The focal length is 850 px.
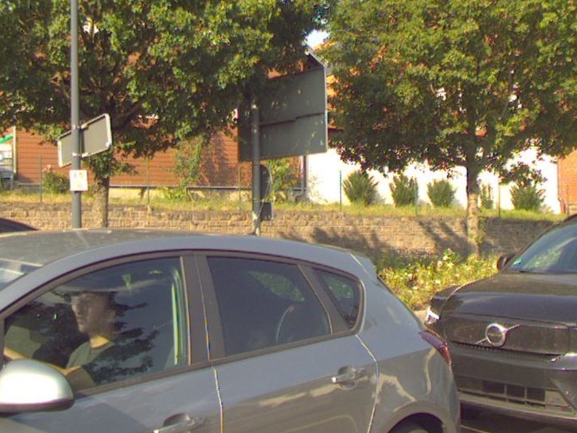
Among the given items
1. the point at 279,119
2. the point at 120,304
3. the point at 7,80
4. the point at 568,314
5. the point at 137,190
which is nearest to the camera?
the point at 120,304

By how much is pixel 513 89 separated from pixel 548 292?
14.0 metres

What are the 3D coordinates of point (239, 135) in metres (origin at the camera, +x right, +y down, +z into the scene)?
(-0.78, -1.22, 13.30)

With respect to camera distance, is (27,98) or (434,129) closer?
(27,98)

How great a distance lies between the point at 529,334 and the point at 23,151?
2195 cm

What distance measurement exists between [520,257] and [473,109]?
11.9 meters

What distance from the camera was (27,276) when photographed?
2.65m

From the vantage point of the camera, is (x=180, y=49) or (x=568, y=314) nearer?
(x=568, y=314)

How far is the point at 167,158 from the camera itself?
27.6 m

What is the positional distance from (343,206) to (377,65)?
36.8ft

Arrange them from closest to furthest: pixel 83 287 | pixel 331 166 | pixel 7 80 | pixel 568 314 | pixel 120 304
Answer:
pixel 83 287 < pixel 120 304 < pixel 568 314 < pixel 7 80 < pixel 331 166

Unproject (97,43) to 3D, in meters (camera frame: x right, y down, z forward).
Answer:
(-3.04, -2.65, 13.24)

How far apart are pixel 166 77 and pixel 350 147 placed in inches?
319

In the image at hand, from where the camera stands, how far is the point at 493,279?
250 inches

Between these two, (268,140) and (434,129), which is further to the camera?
(434,129)

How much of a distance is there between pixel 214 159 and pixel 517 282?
22847mm

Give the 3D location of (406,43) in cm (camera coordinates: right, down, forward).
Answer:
(227, -327, 1709)

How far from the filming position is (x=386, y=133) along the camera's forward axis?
738 inches

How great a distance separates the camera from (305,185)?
1187 inches

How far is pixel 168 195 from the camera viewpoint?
87.6 feet

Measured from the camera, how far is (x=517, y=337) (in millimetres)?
5800

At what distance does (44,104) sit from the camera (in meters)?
13.2

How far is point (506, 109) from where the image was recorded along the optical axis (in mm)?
19162
